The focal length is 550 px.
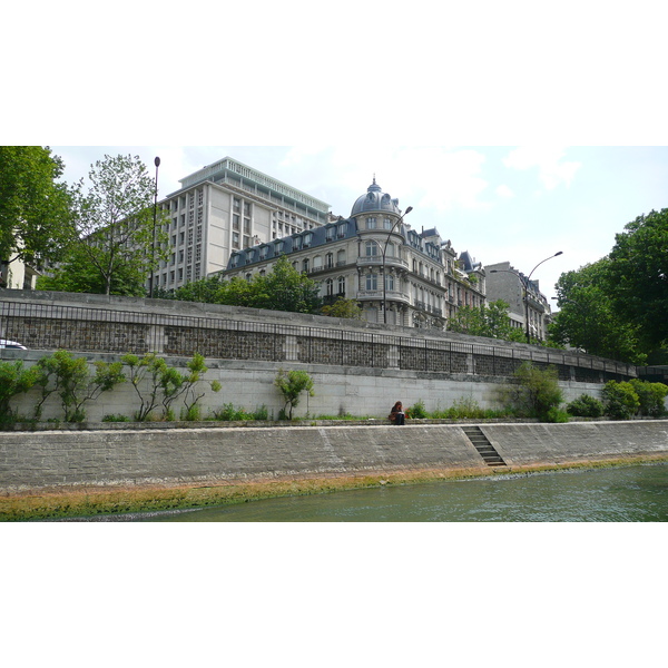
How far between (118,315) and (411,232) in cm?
4412

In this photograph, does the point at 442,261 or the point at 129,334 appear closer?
the point at 129,334

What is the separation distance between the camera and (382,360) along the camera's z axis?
24.0 m

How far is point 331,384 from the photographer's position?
20.9 metres

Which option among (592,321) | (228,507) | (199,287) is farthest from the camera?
(199,287)

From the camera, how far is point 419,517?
12508 mm

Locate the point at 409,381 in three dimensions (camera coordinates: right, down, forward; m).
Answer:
(3.14, 1.97, 23.12)

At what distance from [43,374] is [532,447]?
59.2 feet

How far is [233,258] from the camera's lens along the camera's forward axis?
67.6 meters

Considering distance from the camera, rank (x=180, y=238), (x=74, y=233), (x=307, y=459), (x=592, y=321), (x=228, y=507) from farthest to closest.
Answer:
(x=180, y=238) > (x=592, y=321) > (x=74, y=233) > (x=307, y=459) > (x=228, y=507)

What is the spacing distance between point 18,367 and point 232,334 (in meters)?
7.31

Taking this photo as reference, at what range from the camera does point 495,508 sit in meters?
13.7

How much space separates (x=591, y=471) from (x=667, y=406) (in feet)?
56.4

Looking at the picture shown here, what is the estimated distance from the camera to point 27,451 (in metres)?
12.8

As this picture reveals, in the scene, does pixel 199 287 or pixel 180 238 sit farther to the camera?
pixel 180 238

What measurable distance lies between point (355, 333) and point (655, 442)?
17144 mm

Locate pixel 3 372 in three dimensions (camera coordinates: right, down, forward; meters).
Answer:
(-8.43, 0.98, 14.15)

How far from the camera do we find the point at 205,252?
7288 cm

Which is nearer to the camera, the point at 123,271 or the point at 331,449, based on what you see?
the point at 331,449

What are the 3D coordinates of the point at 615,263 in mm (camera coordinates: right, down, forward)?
(19072, -4796, 37594)

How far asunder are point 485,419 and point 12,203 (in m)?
22.4

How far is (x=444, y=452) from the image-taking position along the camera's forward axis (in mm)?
19609

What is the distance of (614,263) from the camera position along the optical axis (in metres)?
37.8
